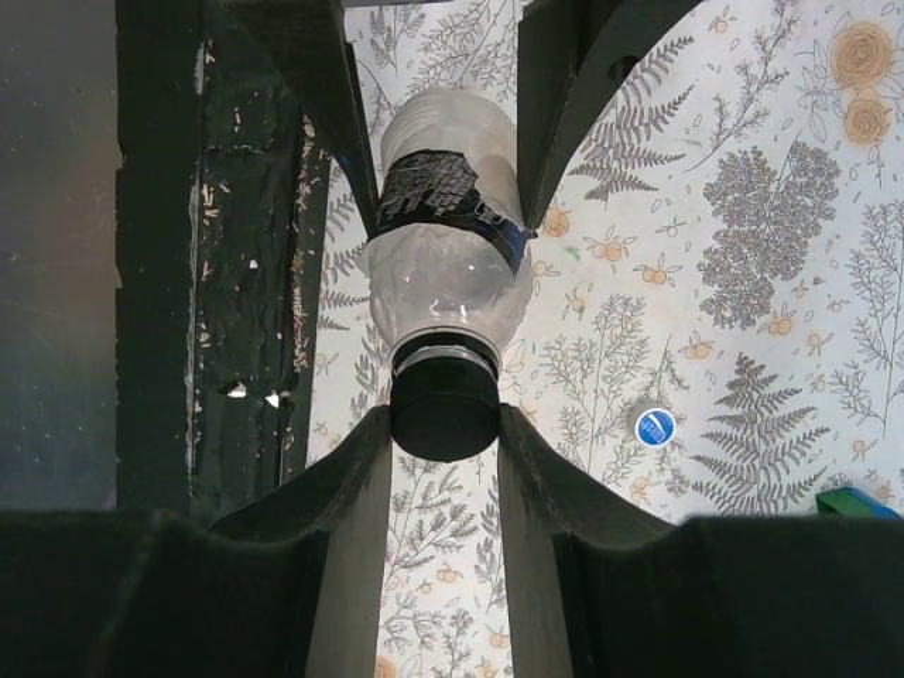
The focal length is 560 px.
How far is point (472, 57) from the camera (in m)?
0.357
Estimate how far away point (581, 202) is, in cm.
37.2
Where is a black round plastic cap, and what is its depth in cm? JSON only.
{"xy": [444, 399], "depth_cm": 13.6}
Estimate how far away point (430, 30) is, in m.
0.355
